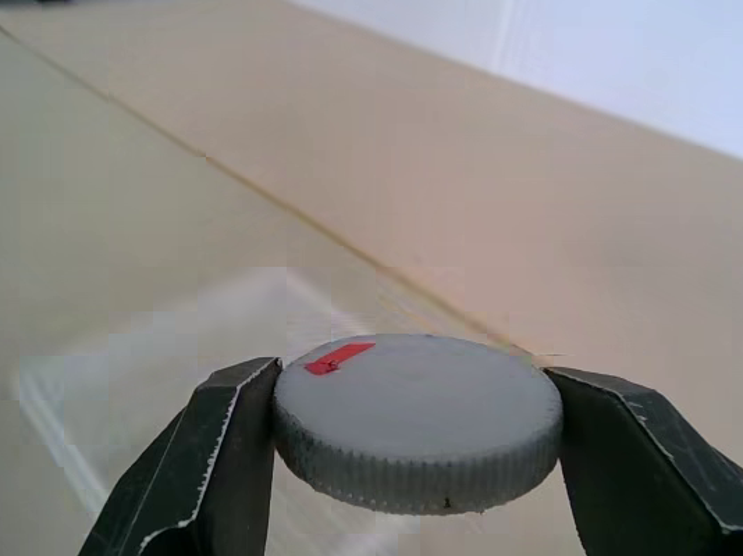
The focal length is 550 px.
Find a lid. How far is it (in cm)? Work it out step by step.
Pixel: (418, 417)
Endpoints: (274, 424), (561, 424)
Size in pixels = 561 - 274 = 287 px
Actual size ≈ 4.4 cm
Depth = focal length · actual size / size in pixels = 550 · 4.4 / 287 = 8.4 cm
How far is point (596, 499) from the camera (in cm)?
7.9
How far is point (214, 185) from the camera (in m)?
0.338
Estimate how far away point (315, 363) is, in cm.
10.4
